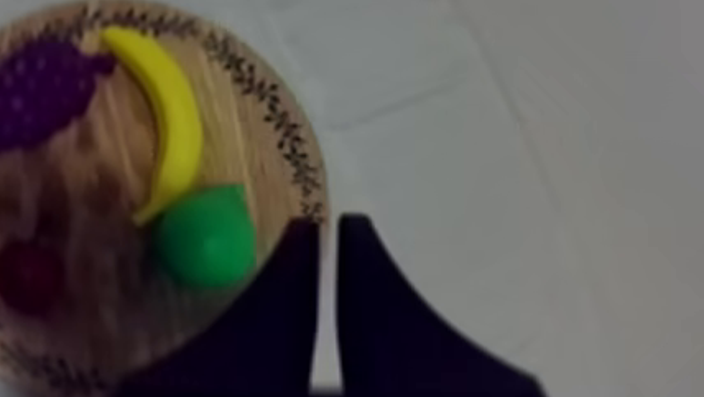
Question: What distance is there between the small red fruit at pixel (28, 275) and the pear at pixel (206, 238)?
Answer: 4.5 in

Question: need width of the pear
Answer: 2.5 in

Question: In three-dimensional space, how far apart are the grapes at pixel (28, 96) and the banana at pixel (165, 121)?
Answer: 3.8 in

